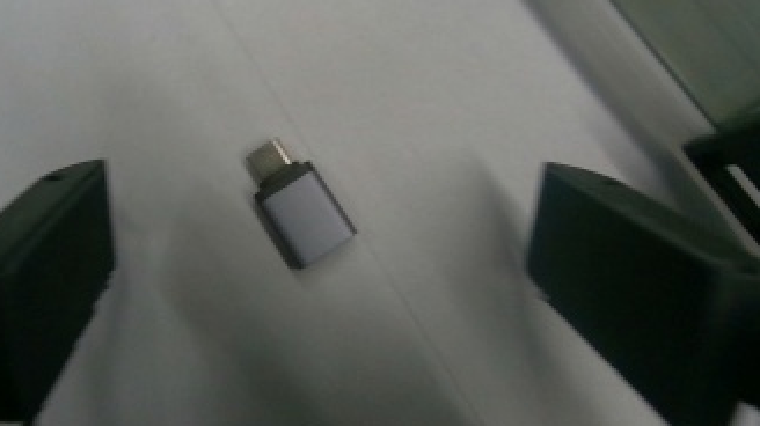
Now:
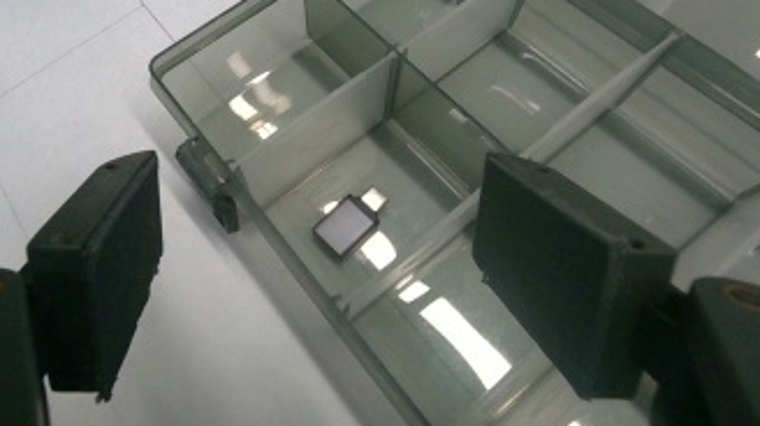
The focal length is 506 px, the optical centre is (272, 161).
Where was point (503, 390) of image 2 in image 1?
out of view
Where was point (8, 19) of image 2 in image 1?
out of view
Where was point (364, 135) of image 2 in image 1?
out of view
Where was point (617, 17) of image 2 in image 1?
out of view
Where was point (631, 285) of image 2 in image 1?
on the gripper
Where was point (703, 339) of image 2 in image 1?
on the gripper
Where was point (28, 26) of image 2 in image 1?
out of view
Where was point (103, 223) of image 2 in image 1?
on the gripper
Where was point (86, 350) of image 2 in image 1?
on the gripper
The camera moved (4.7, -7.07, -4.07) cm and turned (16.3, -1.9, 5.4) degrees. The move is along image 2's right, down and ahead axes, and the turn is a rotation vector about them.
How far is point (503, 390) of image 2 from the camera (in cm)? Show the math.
Same point in image 1: out of view, so can't triangulate
Depth ~ 14.9 cm
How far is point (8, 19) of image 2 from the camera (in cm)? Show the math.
Same point in image 1: out of view, so can't triangulate
Depth ~ 23.9 cm
